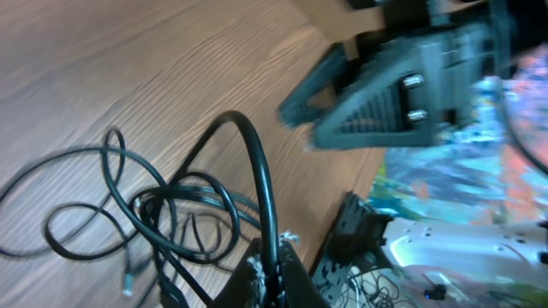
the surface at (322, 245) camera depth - 59 cm
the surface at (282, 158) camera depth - 62 cm
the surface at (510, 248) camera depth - 32 cm
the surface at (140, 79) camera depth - 53 cm
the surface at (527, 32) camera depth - 20 cm
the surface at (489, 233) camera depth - 35 cm
